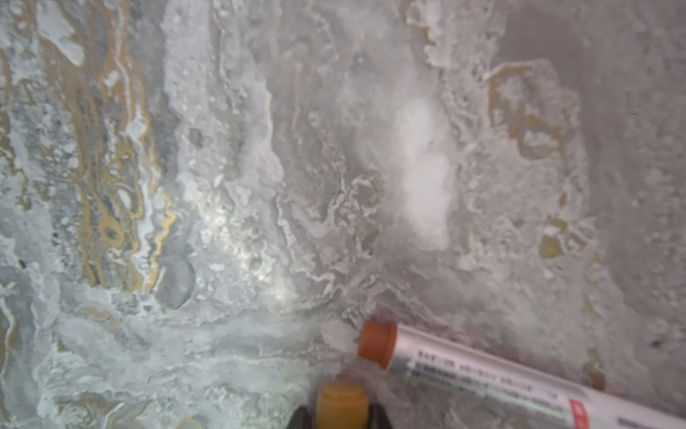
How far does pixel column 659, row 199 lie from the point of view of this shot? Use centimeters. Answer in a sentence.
Along the camera's viewing axis, pixel column 659, row 199 is 7.8 centimeters out.
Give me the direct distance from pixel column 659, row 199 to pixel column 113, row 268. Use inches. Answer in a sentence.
The direct distance between pixel column 659, row 199 and pixel column 113, row 268 works out to 5.4 inches.
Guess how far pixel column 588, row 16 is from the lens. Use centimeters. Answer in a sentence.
The camera is separated from pixel column 588, row 16 by 7.4 centimeters.
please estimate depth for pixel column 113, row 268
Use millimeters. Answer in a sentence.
Relative to the camera, pixel column 113, row 268 sits at a depth of 96 millimeters.
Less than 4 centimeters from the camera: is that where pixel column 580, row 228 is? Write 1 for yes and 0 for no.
0
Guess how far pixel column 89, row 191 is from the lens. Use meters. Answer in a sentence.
Pixel column 89, row 191 is at a depth of 0.093 meters.
